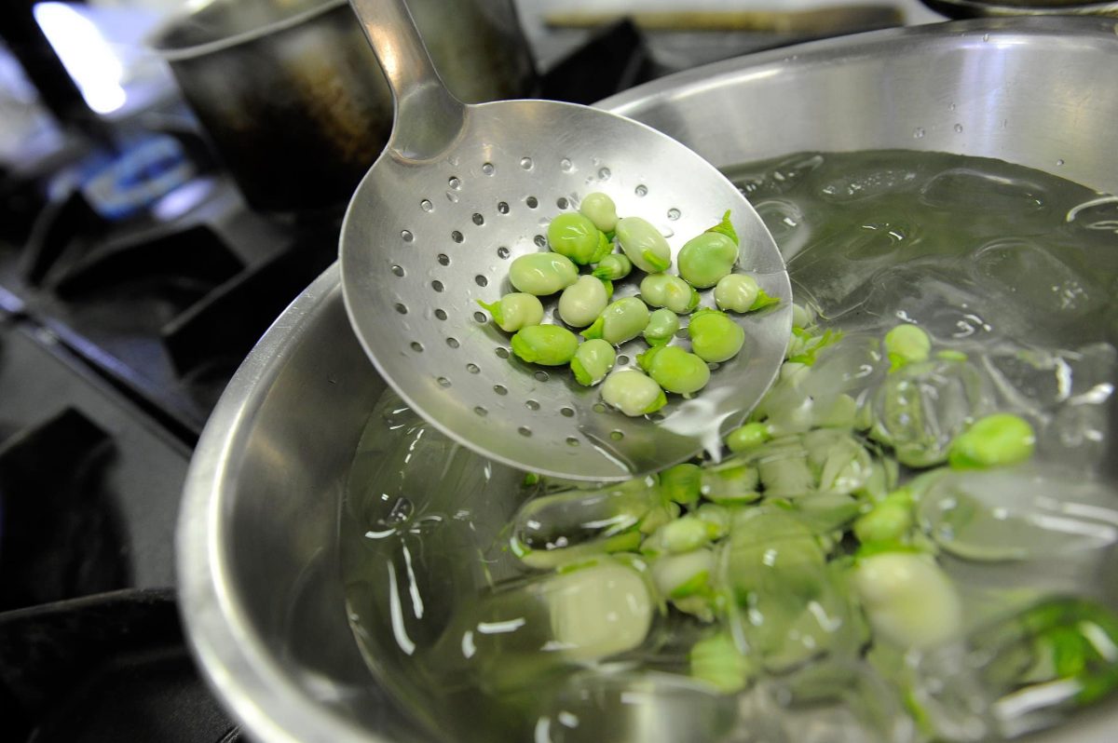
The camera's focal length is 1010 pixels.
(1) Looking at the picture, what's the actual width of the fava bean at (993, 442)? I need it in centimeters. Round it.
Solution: 1 cm.
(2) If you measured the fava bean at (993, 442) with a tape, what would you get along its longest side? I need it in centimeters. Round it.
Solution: 2 cm.
